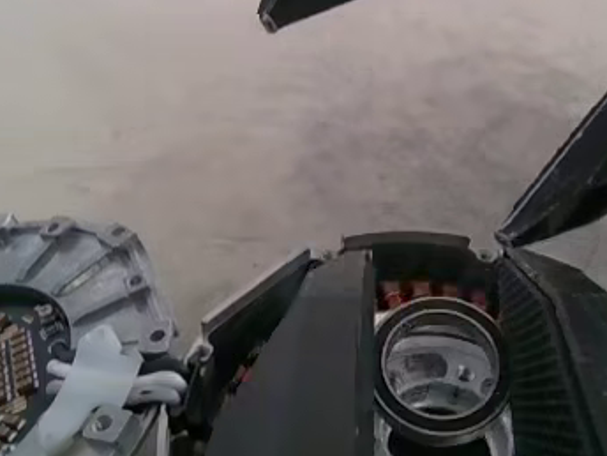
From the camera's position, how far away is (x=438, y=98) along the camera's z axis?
21.4 cm

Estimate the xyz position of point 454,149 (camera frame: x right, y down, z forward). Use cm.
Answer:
(4.3, -2.2, 19.6)

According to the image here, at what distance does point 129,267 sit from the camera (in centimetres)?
12.9

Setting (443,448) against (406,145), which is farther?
(406,145)

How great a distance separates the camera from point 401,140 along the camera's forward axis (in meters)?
0.197

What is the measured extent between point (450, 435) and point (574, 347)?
0.044 meters

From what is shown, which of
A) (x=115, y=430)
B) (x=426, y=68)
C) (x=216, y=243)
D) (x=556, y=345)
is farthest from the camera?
(x=426, y=68)

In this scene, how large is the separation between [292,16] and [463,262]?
6.4 cm

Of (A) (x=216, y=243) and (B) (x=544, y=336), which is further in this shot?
(A) (x=216, y=243)

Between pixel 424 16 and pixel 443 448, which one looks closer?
pixel 443 448

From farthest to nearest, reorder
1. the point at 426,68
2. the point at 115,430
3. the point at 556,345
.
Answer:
1. the point at 426,68
2. the point at 115,430
3. the point at 556,345

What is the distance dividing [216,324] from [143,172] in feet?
0.240

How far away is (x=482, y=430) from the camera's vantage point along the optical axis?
0.108 meters

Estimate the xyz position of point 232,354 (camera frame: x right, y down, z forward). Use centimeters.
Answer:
(-1.2, 2.2, 12.2)

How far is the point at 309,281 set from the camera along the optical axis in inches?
3.91

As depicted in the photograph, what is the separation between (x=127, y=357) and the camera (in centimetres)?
11.2

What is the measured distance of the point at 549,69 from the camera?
232 millimetres

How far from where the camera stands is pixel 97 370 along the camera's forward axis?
0.110 metres

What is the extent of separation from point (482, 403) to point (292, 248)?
66 mm

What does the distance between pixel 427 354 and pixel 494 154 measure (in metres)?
0.091

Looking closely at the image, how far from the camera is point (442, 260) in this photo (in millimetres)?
138

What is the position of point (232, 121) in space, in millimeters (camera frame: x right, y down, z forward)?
(-20, -30, 198)
